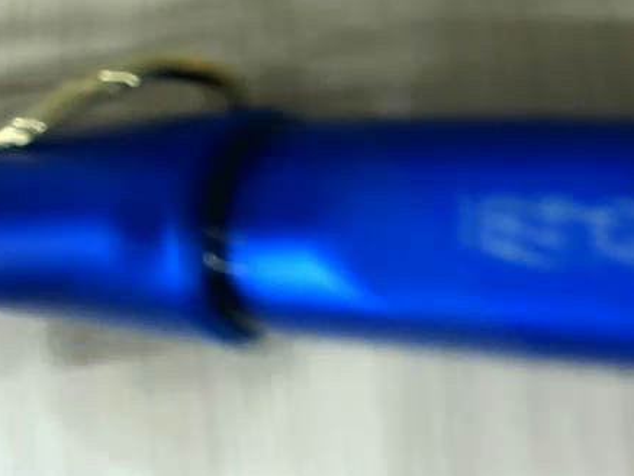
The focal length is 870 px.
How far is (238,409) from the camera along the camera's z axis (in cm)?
7.6

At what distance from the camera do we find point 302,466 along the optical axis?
7.2 cm

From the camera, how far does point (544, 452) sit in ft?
0.197

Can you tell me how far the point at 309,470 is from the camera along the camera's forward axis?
2.81 inches
